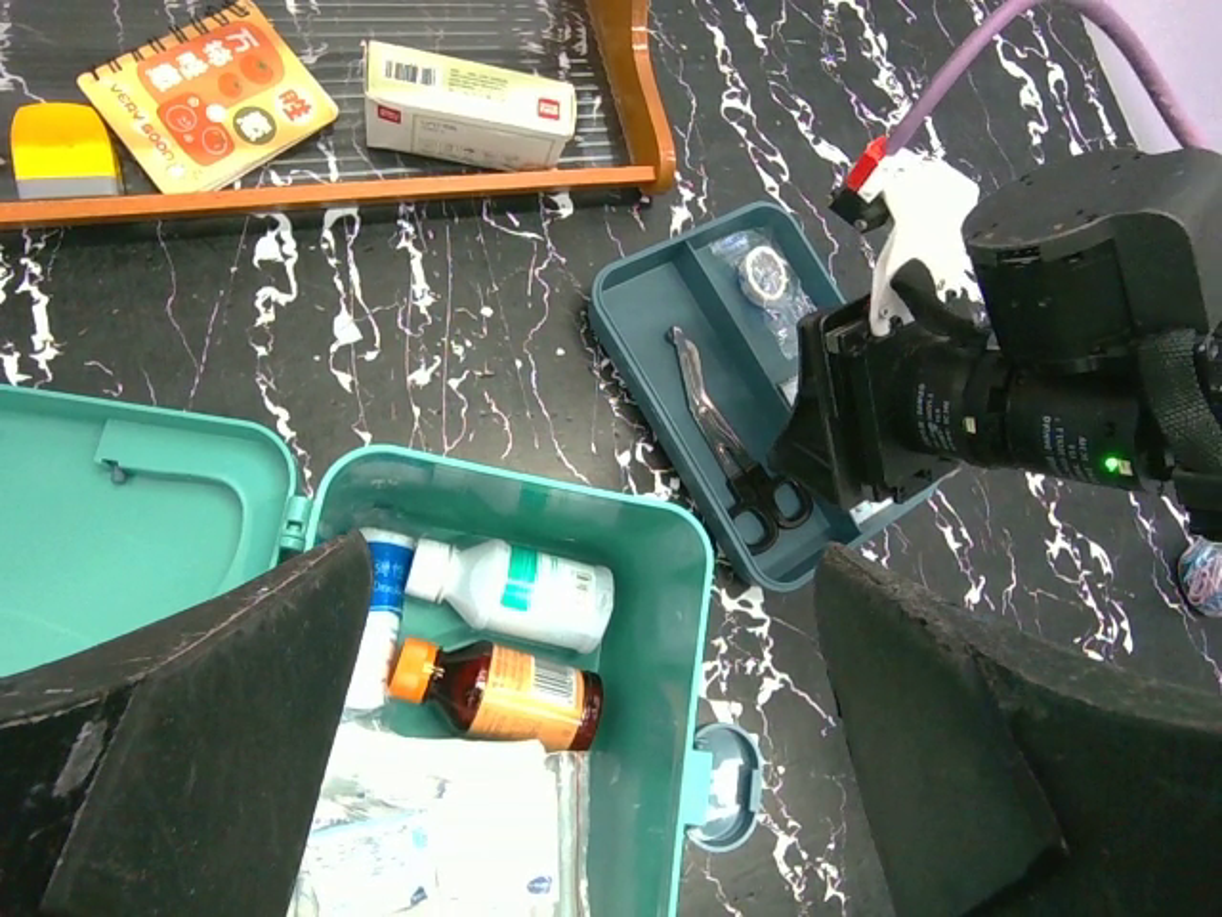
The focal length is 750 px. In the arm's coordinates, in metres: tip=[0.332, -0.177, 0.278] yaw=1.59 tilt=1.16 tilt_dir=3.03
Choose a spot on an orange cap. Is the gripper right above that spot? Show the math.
Orange cap: pixel (417, 658)
Spot straight below the gripper: (449, 626)
Offset right in the image ≈ -0.016 m
Offset up in the image ≈ -0.017 m
Image right, in the arm's axes = (cos(yaw), sin(yaw)) = (cos(1.59), sin(1.59)) = (-0.019, 1.000)
Image up, in the arm's axes = (-sin(yaw), cos(yaw)) = (-1.000, -0.019)
Move = offset right × image right + offset up × image up = -0.016 × (-0.019, 1.000) + (-0.017) × (-1.000, -0.019) = (0.017, -0.016) m
Goal = tip + move = (0.332, -0.177) + (0.017, -0.016) = (0.349, -0.193) m
Distance to move = √(0.017² + (-0.016)²) = 0.023 m
Lined up (within 0.02 m)? 0.023 ≥ 0.02, so no
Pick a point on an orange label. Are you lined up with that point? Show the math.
Orange label: pixel (531, 698)
Spot straight below the gripper: (449, 626)
Offset right in the image ≈ 0.036 m
Offset up in the image ≈ -0.034 m
Image right, in the arm's axes = (cos(yaw), sin(yaw)) = (cos(1.59), sin(1.59)) = (-0.019, 1.000)
Image up, in the arm's axes = (-sin(yaw), cos(yaw)) = (-1.000, -0.019)
Move = offset right × image right + offset up × image up = 0.036 × (-0.019, 1.000) + (-0.034) × (-1.000, -0.019) = (0.033, 0.037) m
Goal = tip + move = (0.332, -0.177) + (0.033, 0.037) = (0.365, -0.140) m
Distance to move = √(0.033² + 0.037²) = 0.050 m
Lined up (within 0.02 m)? 0.050 ≥ 0.02, so no
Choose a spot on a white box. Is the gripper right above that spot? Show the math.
White box: pixel (440, 106)
Spot straight below the gripper: (449, 626)
Offset right in the image ≈ -0.027 m
Offset up in the image ≈ 0.267 m
Image right, in the arm's axes = (cos(yaw), sin(yaw)) = (cos(1.59), sin(1.59)) = (-0.019, 1.000)
Image up, in the arm's axes = (-sin(yaw), cos(yaw)) = (-1.000, -0.019)
Move = offset right × image right + offset up × image up = -0.027 × (-0.019, 1.000) + 0.267 × (-1.000, -0.019) = (-0.266, -0.032) m
Goal = tip + move = (0.332, -0.177) + (-0.266, -0.032) = (0.066, -0.209) m
Distance to move = √((-0.266)² + (-0.032)²) = 0.268 m
Lined up (within 0.02 m)? 0.268 ≥ 0.02, so no
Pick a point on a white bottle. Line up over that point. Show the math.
White bottle: pixel (524, 593)
Spot straight below the gripper: (449, 626)
Offset right in the image ≈ 0.030 m
Offset up in the image ≈ 0.014 m
Image right, in the arm's axes = (cos(yaw), sin(yaw)) = (cos(1.59), sin(1.59)) = (-0.019, 1.000)
Image up, in the arm's axes = (-sin(yaw), cos(yaw)) = (-1.000, -0.019)
Move = offset right × image right + offset up × image up = 0.030 × (-0.019, 1.000) + 0.014 × (-1.000, -0.019) = (-0.015, 0.030) m
Goal = tip + move = (0.332, -0.177) + (-0.015, 0.030) = (0.317, -0.147) m
Distance to move = √((-0.015)² + 0.030²) = 0.034 m
Lined up already (within 0.02 m)? 0.034 ≥ 0.02, so no
